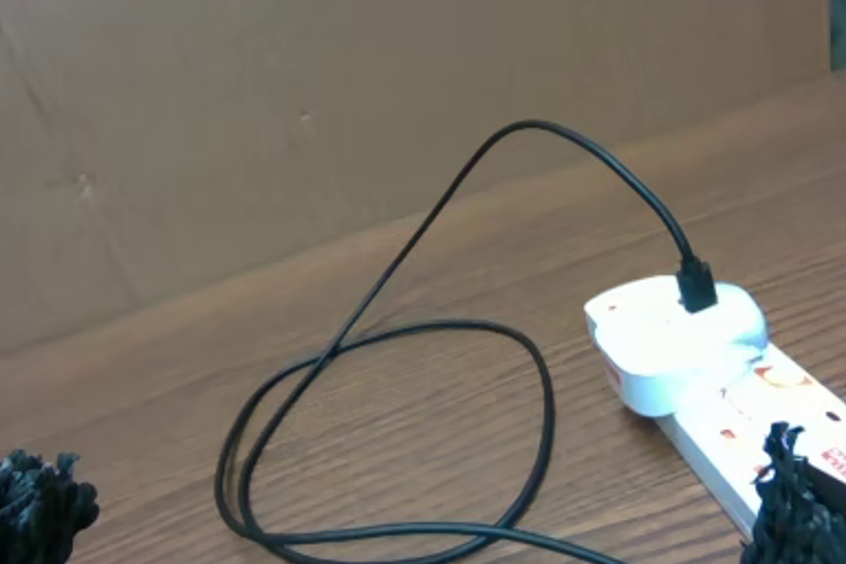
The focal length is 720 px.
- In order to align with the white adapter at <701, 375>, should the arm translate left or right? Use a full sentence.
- For alignment with the white adapter at <701, 375>, the direction of travel is right.
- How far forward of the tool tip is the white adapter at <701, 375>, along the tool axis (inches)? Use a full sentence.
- Moving straight along its axis, the tool tip reaches the level of the white adapter at <701, 375> after 6.9in.
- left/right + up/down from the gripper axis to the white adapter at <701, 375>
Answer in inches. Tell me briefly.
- The gripper should go 4.6in right and 4.2in down.
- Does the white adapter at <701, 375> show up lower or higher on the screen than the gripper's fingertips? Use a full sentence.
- The white adapter at <701, 375> is higher in the photo.
